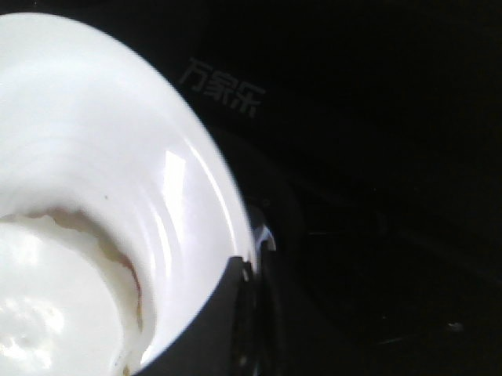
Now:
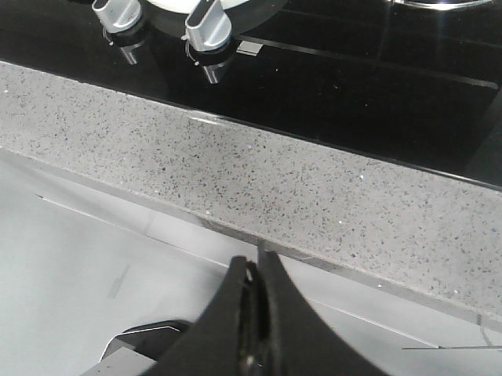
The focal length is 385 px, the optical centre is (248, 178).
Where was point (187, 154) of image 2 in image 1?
out of view
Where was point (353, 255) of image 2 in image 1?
out of view
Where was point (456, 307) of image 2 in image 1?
out of view
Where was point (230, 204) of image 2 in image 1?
out of view
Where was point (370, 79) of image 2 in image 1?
out of view
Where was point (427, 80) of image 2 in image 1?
out of view
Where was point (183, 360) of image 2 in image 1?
on the gripper
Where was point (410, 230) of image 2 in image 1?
out of view
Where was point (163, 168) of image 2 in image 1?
out of view
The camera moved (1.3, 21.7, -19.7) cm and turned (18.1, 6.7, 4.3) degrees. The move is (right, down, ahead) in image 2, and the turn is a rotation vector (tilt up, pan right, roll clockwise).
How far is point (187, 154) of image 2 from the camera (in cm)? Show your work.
In image 1: out of view, so can't triangulate
Depth by eye ~ 32.0 cm
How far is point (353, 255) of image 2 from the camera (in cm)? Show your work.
In image 1: out of view, so can't triangulate
Depth by eye ~ 26.9 cm
